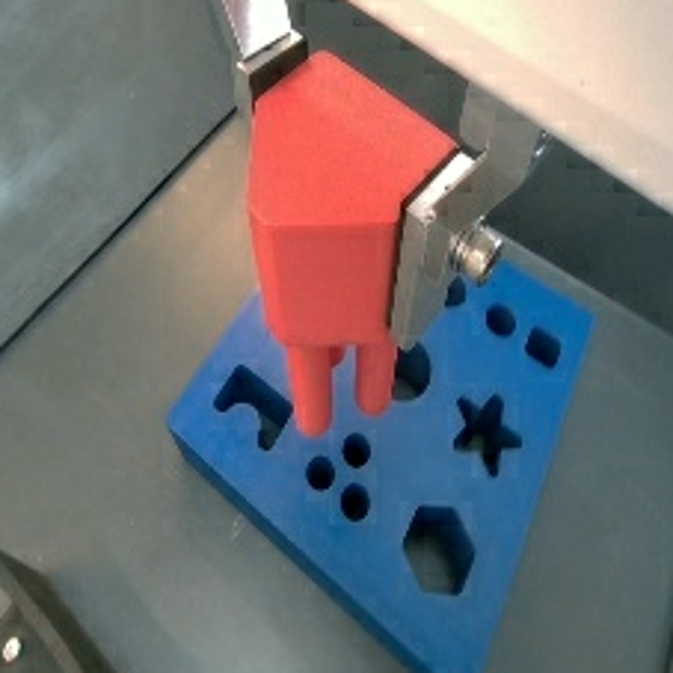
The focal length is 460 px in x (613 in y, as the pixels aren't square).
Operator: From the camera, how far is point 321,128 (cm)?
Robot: 12.4 centimeters
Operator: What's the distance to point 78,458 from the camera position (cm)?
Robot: 35.8 centimeters
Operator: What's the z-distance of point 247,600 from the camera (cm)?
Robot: 31.6 centimeters
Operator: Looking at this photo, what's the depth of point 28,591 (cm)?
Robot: 26.9 centimeters
